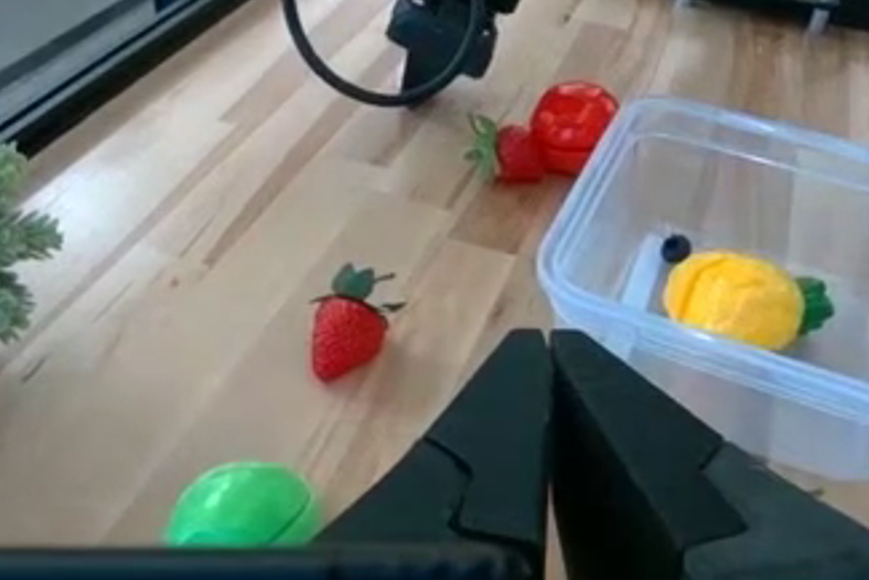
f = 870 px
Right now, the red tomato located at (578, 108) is 38.7 cm from the gripper tips.
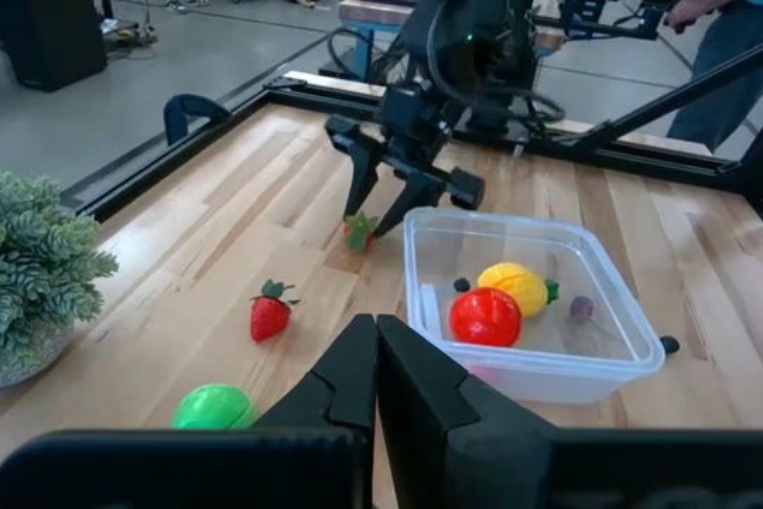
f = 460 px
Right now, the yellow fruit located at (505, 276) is 30.9 cm from the gripper tips.
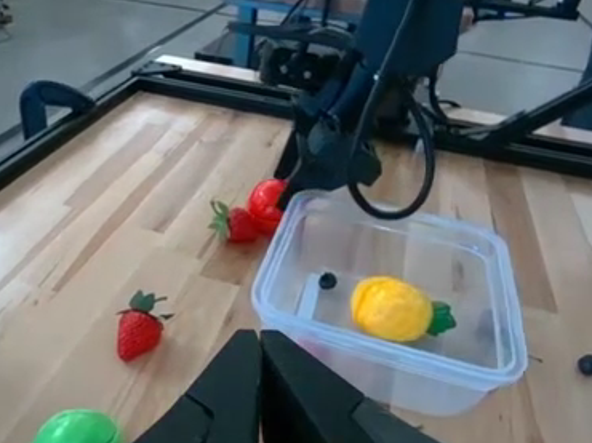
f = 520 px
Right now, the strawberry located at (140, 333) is 26.6 cm from the gripper tips.
